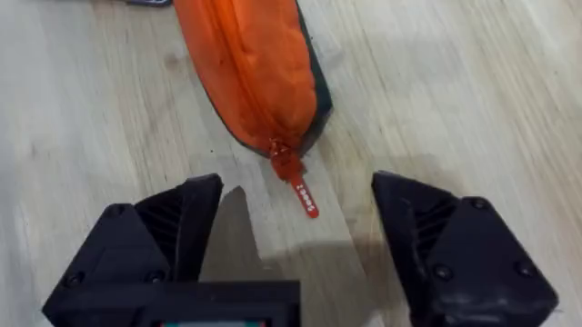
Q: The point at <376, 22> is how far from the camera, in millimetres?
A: 256 millimetres.
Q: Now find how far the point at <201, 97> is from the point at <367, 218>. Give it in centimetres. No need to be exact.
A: That's roughly 15 centimetres.
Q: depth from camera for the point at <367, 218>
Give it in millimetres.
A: About 231 millimetres.
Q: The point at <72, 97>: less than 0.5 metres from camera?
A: yes
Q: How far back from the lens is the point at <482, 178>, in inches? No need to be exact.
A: Roughly 9 inches.
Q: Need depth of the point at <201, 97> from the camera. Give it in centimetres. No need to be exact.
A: Maybe 26 centimetres.
